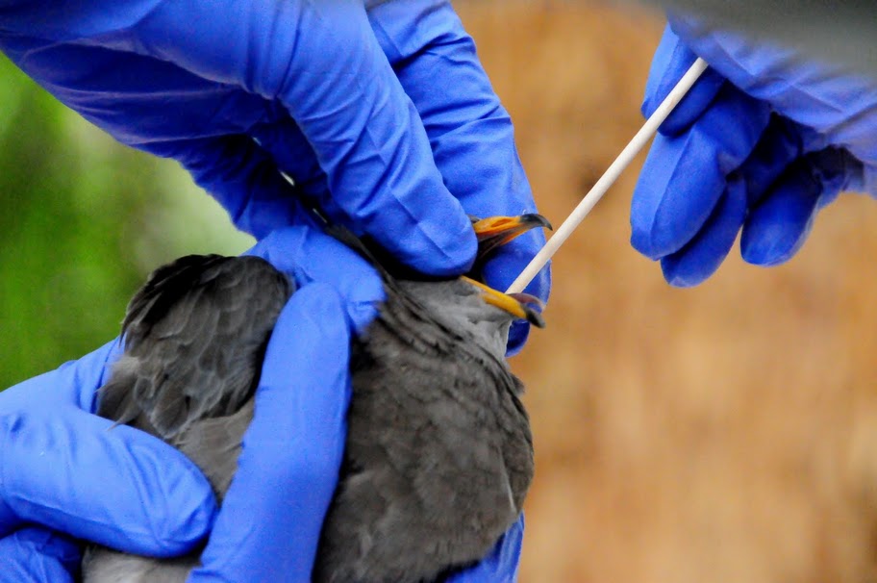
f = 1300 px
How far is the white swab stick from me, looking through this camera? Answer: 12.0 inches
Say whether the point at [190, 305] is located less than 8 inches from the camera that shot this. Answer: no
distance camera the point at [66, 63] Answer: 10.7 inches
